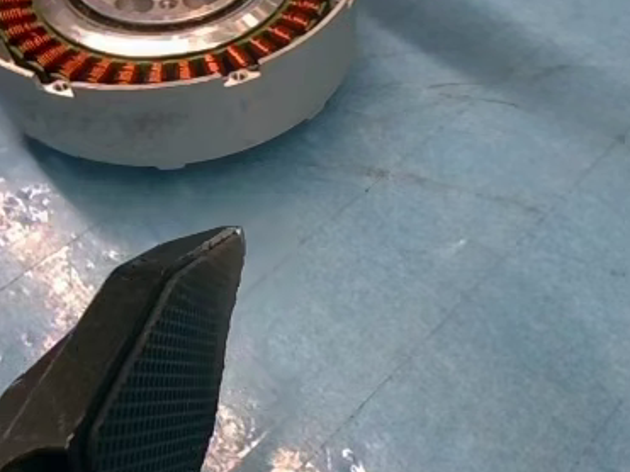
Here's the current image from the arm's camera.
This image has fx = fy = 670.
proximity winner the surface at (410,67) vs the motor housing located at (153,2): motor housing located at (153,2)
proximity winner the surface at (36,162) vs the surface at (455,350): surface at (455,350)
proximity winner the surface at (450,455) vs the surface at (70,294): surface at (450,455)
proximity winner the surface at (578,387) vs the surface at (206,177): surface at (578,387)
